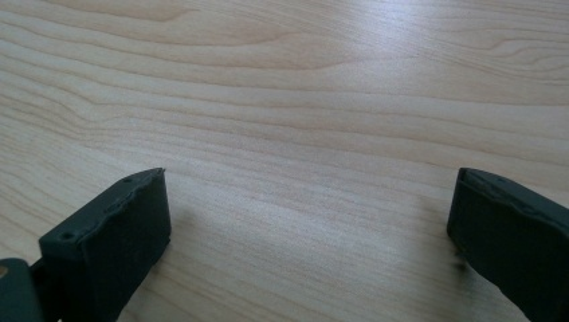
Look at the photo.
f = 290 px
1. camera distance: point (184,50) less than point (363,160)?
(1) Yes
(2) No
2
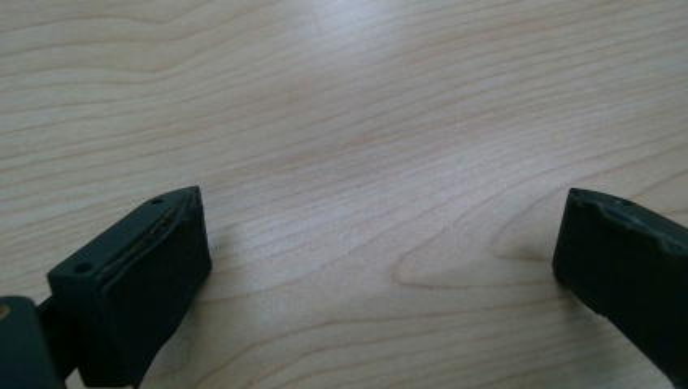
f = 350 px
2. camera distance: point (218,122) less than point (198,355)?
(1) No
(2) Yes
1
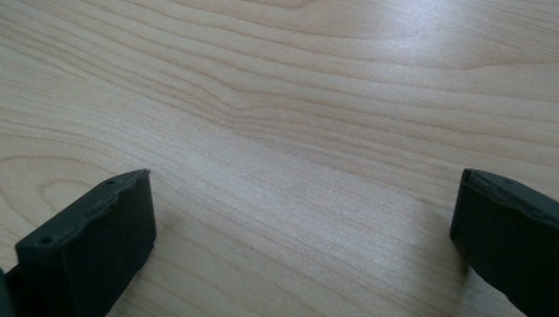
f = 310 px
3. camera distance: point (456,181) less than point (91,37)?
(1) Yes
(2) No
1
